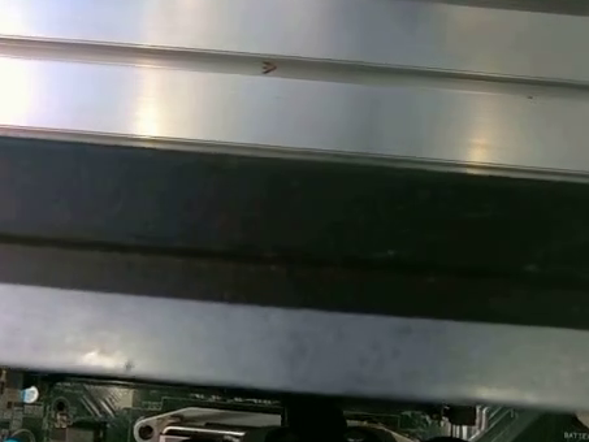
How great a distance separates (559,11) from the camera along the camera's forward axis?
0.23 m

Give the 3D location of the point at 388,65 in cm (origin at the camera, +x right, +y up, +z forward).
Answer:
(4.0, 6.7, 22.2)

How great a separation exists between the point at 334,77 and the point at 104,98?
0.330 ft

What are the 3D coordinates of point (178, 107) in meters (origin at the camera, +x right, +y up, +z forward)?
(-0.050, 0.050, 0.222)

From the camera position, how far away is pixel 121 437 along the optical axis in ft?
0.60

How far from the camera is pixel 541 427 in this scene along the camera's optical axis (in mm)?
190

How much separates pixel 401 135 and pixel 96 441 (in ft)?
0.55

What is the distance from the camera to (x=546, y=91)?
0.23 meters

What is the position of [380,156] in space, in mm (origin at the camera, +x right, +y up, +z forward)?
(37, 28, 224)

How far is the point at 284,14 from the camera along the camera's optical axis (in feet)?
0.73

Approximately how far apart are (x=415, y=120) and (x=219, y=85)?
8.7 centimetres

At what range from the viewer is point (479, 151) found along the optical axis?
0.734 ft

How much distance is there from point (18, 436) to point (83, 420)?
0.076 feet

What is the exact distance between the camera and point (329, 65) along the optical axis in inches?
8.81

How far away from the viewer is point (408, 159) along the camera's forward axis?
0.22 m

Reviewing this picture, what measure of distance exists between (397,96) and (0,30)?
0.18 m

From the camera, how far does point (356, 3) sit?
0.737 ft
